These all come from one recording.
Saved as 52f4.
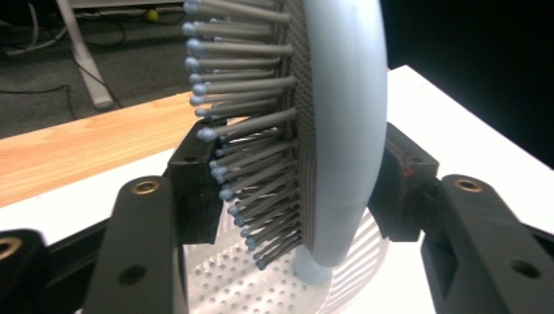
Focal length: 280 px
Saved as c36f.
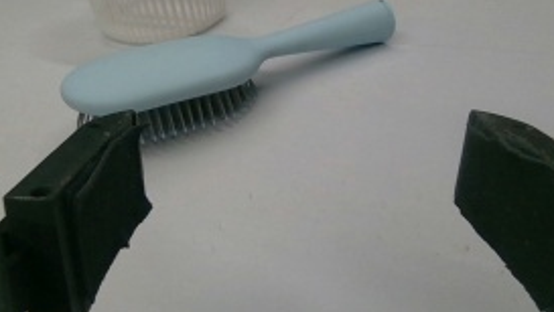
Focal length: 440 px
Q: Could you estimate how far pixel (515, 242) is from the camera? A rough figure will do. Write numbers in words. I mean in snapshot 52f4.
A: fifty-seven millimetres
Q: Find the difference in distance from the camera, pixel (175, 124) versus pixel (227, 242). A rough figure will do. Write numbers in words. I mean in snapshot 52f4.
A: ninety-nine millimetres
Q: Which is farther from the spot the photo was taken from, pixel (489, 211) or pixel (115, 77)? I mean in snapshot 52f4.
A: pixel (115, 77)
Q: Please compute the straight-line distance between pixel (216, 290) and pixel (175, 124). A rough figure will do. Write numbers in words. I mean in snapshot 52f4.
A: one hundred ninety-seven millimetres
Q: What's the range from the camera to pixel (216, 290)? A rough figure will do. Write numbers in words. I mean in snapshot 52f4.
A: two hundred eight millimetres
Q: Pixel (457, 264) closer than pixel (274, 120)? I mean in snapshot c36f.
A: yep
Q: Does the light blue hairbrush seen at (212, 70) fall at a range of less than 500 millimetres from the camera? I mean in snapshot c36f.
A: yep
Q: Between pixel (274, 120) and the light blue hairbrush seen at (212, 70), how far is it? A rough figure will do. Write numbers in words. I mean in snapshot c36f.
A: forty-eight millimetres
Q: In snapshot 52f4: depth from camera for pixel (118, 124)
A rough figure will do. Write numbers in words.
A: three hundred seventeen millimetres
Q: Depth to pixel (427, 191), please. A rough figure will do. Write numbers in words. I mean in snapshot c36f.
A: two hundred four millimetres
